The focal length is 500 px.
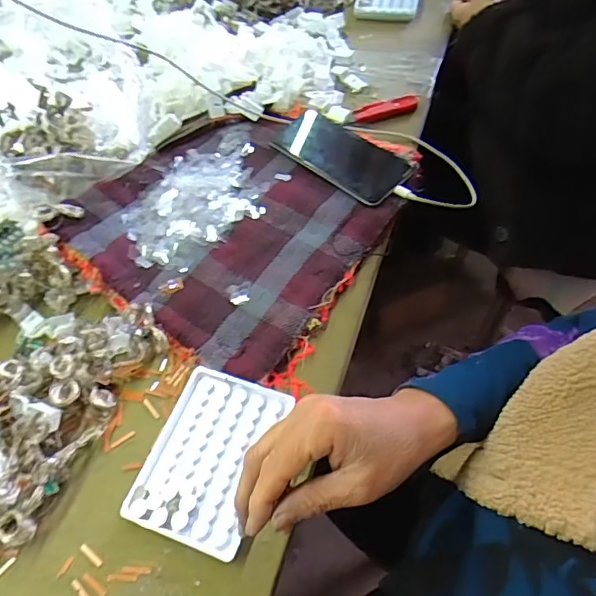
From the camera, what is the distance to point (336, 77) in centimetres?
68.2

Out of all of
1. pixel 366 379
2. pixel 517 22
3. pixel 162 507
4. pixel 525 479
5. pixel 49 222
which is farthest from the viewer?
pixel 366 379

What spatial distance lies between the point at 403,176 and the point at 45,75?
0.573 metres

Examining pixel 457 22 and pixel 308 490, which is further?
pixel 457 22

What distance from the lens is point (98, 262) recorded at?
1.568 ft

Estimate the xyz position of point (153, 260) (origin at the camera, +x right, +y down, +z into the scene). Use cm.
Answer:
(-14.4, -3.7, 49.5)

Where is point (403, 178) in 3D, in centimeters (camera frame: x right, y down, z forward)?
(11.3, -12.8, 53.2)

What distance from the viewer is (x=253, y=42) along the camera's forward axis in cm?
69.0

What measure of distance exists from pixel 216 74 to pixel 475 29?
0.360 metres

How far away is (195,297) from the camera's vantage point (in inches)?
18.65

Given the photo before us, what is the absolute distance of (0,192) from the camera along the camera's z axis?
518mm

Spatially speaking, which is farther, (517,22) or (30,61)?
(30,61)

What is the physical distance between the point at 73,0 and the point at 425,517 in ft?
3.093

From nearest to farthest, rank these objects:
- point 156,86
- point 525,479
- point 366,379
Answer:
point 525,479, point 156,86, point 366,379

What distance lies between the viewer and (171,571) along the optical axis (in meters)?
0.356

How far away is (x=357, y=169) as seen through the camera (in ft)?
1.774

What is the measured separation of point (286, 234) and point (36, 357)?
0.854ft

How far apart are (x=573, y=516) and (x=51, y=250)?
46.4 centimetres

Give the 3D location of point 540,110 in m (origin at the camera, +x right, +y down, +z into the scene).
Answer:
(0.281, -0.218, 0.576)

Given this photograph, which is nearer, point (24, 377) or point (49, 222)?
point (24, 377)

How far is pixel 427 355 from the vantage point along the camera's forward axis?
4.094ft

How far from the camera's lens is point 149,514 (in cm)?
36.6

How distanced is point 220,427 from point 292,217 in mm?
230
